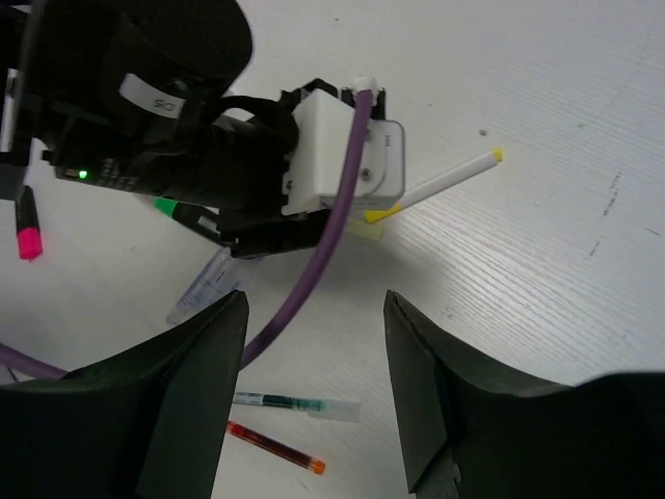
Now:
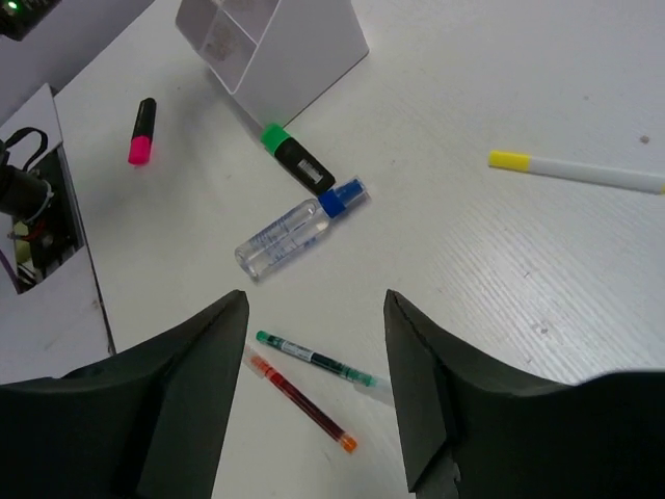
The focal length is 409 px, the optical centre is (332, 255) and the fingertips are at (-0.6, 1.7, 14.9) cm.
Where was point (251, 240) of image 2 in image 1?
[178, 305]
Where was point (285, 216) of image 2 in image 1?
[203, 272]
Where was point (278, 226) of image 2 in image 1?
[200, 283]
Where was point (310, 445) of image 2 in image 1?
[284, 479]
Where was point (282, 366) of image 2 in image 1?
[238, 416]
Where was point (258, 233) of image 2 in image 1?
[182, 296]
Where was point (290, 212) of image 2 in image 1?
[206, 267]
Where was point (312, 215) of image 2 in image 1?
[228, 262]
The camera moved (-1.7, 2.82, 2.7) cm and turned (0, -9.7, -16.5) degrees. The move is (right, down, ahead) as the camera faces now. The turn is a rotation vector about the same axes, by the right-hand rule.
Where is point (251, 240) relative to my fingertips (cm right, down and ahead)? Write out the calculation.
In image 1: (178, 305)
Lens distortion: small
Without the rotation = (178, 305) rotated by (0, 9.7, 16.5) degrees = (245, 269)
Parallax in y = 269 − 240 = 29 px
Pixels from centre = 269 − 255 = 14 px
Depth = (focal length × move down − pixels from centre × move ahead) / parallax = (409 × 2.82 − 14 × 2.7) / 29 = (1153.38 − 37.8) / 29 = 1115.58 / 29 = 38.5 cm
Right of the camera = (x − centre x) × depth / focal length = (251 − 332) × 38.5 / 409 = -7.6 cm
Down from the camera = (y − centre y) × depth / focal length = (240 − 255) × 38.5 / 409 = -1.4 cm
Offset = (right, down, depth) − fingertips = (-7.6, -1.4, 38.5) − (-0.6, 1.7, 14.9) = (-7.0, -3.1, 23.6) cm
Between the fingers? no
